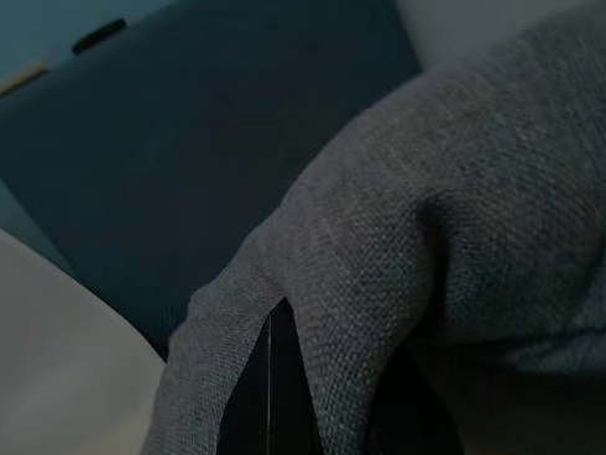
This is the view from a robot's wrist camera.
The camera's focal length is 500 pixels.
> how far away is pixel (599, 3) from the camera in this shot
Use cm.
About 8.4 cm
> how far away is the grey pillow seen at (477, 234) from the camera in this shot
Use cm.
About 7.4 cm
> how far away is pixel (567, 73) from the camera in this shot
Use cm.
About 7.8 cm
> how far away is pixel (397, 199) from the camera in this shot
Use cm.
About 7.4 cm
> how far away is pixel (474, 220) from the camera in this shot
Use cm.
About 7.4 cm
> how far away is pixel (550, 72) from the camera in this shot
Use cm.
About 7.9 cm
> Is the camera more than 20 cm away from pixel (381, 130)?
No
> Need depth of pixel (604, 84) from the camera. Use cm.
About 7.7 cm
